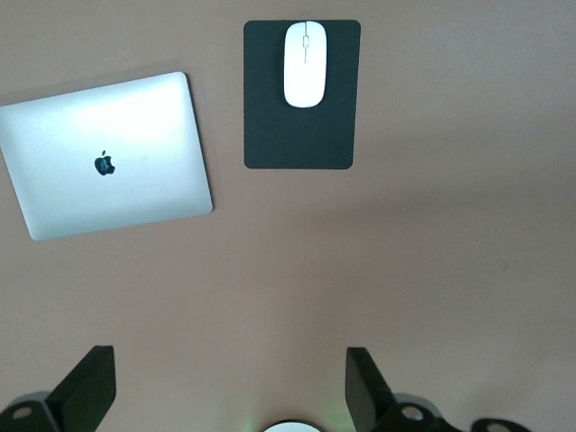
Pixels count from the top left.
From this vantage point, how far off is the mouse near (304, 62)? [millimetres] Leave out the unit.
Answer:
543
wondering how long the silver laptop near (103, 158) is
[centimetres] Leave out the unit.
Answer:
30.7
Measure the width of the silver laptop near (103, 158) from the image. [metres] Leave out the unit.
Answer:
0.212
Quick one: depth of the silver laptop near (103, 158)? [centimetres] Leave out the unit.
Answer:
60.1
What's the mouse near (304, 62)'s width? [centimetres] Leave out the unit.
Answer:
5.8
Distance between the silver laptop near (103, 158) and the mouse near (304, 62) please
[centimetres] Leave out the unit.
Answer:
33.0
